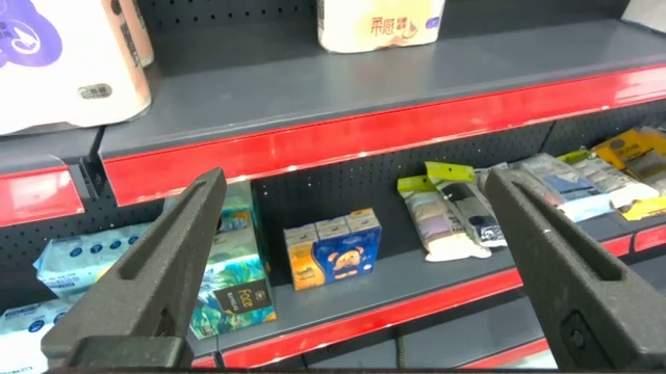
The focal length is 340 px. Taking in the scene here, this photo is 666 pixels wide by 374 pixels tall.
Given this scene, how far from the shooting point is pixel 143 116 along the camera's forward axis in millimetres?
319

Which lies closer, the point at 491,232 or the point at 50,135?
the point at 50,135

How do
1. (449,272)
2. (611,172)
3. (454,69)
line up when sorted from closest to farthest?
1. (454,69)
2. (449,272)
3. (611,172)

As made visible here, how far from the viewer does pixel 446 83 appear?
35.2cm

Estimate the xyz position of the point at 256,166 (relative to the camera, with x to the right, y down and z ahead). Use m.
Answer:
(-0.070, -0.022, 0.306)

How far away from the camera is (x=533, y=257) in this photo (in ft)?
0.332

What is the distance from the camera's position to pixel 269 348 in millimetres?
576

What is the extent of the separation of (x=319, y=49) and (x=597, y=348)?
426 millimetres

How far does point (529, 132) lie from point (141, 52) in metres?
0.851

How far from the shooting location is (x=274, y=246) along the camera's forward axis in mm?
722

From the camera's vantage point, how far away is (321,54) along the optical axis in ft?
1.385

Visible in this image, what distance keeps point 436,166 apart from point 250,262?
1.622 ft

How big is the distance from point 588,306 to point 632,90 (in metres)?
0.439

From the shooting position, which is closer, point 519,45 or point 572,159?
point 519,45

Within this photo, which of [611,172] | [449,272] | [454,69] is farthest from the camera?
[611,172]

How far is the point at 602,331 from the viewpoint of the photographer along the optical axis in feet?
0.244

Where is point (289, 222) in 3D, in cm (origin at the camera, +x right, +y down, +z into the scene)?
(-10.5, 7.6, 80.0)

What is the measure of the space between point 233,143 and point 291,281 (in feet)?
1.386

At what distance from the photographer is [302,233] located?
0.562 metres

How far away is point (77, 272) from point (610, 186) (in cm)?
110.2

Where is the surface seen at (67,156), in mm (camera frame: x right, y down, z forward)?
(-220, -28, 277)

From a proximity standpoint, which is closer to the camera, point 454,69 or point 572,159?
point 454,69

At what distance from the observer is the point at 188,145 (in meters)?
0.287
